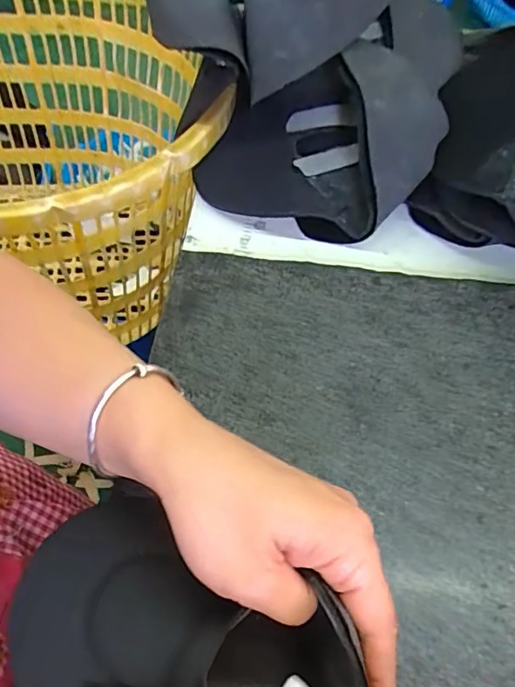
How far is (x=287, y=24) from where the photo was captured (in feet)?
1.491

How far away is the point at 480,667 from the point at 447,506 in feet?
0.310

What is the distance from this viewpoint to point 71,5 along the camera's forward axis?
70.4cm

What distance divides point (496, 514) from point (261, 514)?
8.12 inches

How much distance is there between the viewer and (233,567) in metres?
0.190

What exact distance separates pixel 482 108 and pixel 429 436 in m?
0.306

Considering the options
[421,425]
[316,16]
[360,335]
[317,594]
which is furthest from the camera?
[316,16]

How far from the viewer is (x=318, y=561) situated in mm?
195

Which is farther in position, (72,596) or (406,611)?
(406,611)

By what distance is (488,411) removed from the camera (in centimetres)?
37.4

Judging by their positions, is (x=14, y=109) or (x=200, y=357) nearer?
(x=200, y=357)

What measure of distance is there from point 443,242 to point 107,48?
52.7 cm

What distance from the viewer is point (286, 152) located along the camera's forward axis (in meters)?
0.505

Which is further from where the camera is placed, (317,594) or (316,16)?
(316,16)

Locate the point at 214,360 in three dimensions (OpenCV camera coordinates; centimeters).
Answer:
(-3.3, 1.6, 37.8)

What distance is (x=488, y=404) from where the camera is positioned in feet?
1.239

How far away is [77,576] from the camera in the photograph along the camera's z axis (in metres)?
0.219

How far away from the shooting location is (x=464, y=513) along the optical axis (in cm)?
32.6

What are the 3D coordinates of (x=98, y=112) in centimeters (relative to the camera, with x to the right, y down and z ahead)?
(-23.6, -32.6, 78.7)

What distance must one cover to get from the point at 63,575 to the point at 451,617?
0.732 feet

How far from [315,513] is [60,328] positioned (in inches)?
6.35

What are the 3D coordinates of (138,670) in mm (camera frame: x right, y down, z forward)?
(-53, 149, 204)

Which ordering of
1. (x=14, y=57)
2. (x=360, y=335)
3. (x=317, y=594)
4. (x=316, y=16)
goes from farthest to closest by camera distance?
(x=14, y=57) → (x=316, y=16) → (x=360, y=335) → (x=317, y=594)
